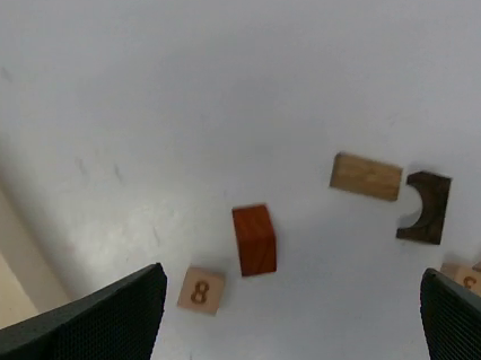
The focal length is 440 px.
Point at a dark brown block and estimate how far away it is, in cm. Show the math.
Position in the image: (434, 189)
Endpoints: (417, 241), (430, 173)
Span in pixels = √((430 − 417)² + (241 − 173)²) = 69 px
True span ≈ 5.9 cm
Distance from the camera = focal length × true span / span in pixels = 440 × 5.9 / 69 = 37.6 cm
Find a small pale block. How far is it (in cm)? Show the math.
Position in the image: (202, 288)
Endpoints: (196, 311), (206, 270)
Span in pixels = √((206 − 196)² + (311 − 270)²) = 42 px
True span ≈ 3.1 cm
Distance from the camera = focal length × true span / span in pixels = 440 × 3.1 / 42 = 32.5 cm
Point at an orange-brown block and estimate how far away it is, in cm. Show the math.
Position in the image: (253, 228)
Endpoints: (251, 207), (261, 273)
Span in pixels = √((261 − 251)² + (273 − 207)²) = 67 px
True span ≈ 5.6 cm
Distance from the camera = focal length × true span / span in pixels = 440 × 5.6 / 67 = 36.8 cm
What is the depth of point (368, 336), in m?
0.389
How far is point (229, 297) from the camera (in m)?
0.366
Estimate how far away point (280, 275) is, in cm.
37.5
